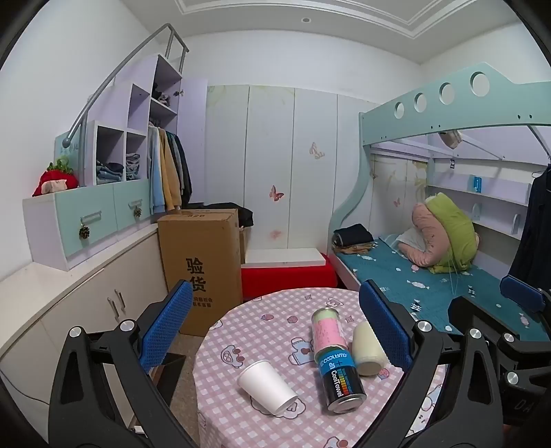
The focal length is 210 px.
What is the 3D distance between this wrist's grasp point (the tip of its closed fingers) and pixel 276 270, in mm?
1449

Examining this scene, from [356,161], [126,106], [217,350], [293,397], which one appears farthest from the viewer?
[356,161]

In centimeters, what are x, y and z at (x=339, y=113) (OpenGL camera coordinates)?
(57.1, 98.7, -167.4)

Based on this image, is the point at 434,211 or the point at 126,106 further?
the point at 434,211

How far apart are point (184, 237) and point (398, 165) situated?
1976 mm

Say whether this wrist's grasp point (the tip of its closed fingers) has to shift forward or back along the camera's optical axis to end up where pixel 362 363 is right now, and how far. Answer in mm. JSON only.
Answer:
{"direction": "forward", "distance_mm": 164}

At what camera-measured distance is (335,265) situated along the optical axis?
170.3cm

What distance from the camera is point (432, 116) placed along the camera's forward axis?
793mm

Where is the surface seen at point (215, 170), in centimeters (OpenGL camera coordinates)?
(-50.7, 44.1, -169.9)

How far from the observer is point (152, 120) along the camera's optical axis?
135.3cm

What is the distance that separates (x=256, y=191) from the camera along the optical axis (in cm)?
177.4

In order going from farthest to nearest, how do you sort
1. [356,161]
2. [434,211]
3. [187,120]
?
[356,161], [187,120], [434,211]

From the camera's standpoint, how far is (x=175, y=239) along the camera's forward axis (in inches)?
42.53

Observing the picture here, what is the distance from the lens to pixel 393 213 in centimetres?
191.7

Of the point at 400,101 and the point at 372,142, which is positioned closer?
the point at 400,101

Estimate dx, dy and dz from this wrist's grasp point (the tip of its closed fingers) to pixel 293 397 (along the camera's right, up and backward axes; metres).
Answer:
(0.028, -0.234, -0.112)

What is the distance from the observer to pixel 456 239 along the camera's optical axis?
112.3cm

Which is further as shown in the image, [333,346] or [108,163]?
[108,163]

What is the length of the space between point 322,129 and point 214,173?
1010 mm

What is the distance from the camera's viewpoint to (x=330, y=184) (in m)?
1.82

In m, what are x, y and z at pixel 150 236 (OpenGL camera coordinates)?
(-0.687, -0.076, -1.015)

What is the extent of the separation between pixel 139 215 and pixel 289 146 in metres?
1.28

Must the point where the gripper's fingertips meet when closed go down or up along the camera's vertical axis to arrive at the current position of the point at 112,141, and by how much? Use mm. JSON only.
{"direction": "up", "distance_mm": 466}

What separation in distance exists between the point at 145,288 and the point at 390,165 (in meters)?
2.21

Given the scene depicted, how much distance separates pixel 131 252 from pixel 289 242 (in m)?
1.35

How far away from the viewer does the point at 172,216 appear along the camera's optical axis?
1.15m

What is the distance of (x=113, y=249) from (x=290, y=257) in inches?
50.88
